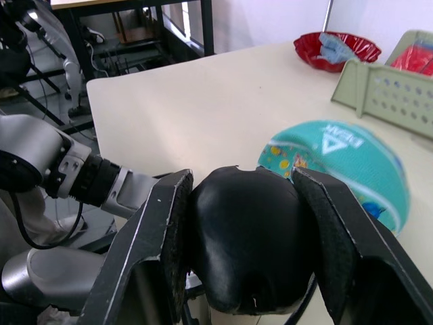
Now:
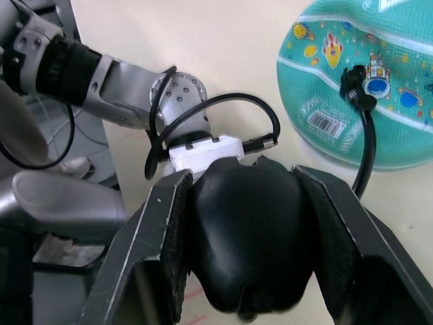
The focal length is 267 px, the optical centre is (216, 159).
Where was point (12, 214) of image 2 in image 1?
[23, 289]
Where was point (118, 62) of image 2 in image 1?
[131, 172]
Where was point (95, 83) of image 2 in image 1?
[114, 192]
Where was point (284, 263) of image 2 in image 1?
on the gripper
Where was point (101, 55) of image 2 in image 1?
[119, 168]
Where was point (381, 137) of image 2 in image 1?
hidden
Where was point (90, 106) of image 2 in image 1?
[107, 207]
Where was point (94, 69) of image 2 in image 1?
[114, 179]
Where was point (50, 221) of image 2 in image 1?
[55, 294]
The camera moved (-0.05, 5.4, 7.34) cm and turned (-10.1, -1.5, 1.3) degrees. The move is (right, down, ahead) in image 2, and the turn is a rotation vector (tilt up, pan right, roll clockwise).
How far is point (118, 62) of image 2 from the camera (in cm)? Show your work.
Same point in image 1: (131, 172)
Lens distortion: small
With the camera's turn undone = (131, 172) rotated by (10.1, 1.5, -1.3) degrees = (138, 127)
Shift in y = 127 − 62 = 65 px
Pixels from centre = 127 − 159 = -32 px
Depth = (focal length × move down − pixels from centre × move ahead) ÷ shift = (267 × 5.4 − (-32) × 7.34) ÷ 65 = (1441.8 − (-234.88)) ÷ 65 = 1676.68 ÷ 65 = 25.8 cm
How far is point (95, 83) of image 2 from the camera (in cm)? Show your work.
Same point in image 1: (114, 192)
Lens distortion: small
With the camera's turn undone = (114, 192) rotated by (10.1, 1.5, -1.3) degrees = (123, 147)
Shift in y = 147 − 83 = 64 px
Pixels from centre = 147 − 159 = -12 px
Depth = (focal length × move down − pixels from centre × move ahead) ÷ shift = (267 × 5.4 − (-12) × 7.34) ÷ 64 = (1441.8 − (-88.08)) ÷ 64 = 1529.88 ÷ 64 = 23.9 cm
